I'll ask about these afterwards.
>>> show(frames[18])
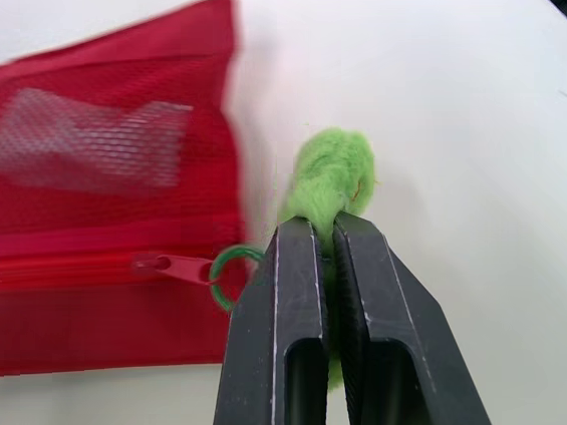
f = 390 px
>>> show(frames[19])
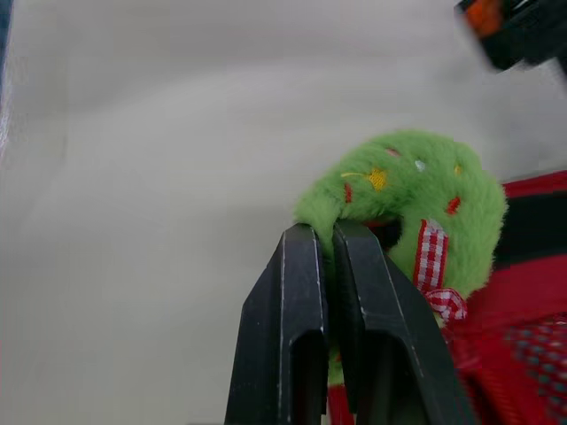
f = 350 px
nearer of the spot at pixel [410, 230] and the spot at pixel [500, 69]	spot at pixel [410, 230]
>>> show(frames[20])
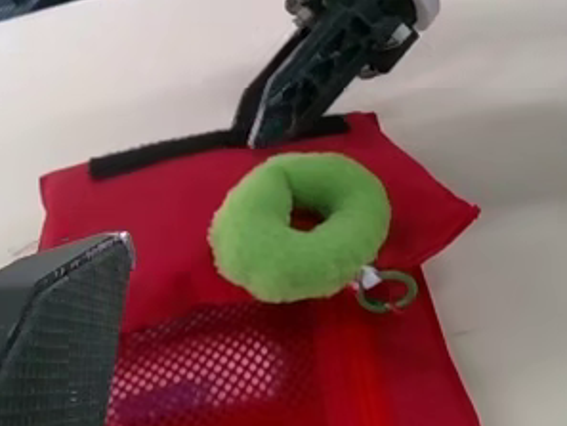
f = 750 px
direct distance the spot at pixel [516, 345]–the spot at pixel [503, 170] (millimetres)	101
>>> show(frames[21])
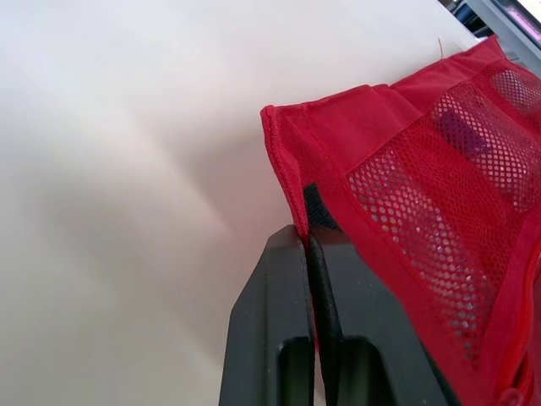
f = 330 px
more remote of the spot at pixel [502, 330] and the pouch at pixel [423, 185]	pouch at pixel [423, 185]
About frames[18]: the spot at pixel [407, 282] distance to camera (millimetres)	66
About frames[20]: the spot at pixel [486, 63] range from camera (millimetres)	428
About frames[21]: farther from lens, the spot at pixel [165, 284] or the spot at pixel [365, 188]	spot at pixel [365, 188]
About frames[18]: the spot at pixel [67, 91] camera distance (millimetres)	169
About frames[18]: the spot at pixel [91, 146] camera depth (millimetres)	155
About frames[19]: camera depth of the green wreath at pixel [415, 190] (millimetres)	99
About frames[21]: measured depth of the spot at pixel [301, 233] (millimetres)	85
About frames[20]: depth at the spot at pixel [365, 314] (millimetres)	305
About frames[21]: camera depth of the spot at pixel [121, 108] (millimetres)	129
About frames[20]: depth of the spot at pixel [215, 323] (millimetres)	315
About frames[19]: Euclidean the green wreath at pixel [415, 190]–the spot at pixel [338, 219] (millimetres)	24
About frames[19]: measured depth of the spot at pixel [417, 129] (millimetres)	135
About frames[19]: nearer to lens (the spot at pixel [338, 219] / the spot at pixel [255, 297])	spot at pixel [255, 297]
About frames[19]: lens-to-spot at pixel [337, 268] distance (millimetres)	79
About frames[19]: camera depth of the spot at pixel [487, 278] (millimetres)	96
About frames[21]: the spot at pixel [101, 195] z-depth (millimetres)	110
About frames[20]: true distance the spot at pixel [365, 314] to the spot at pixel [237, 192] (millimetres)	73
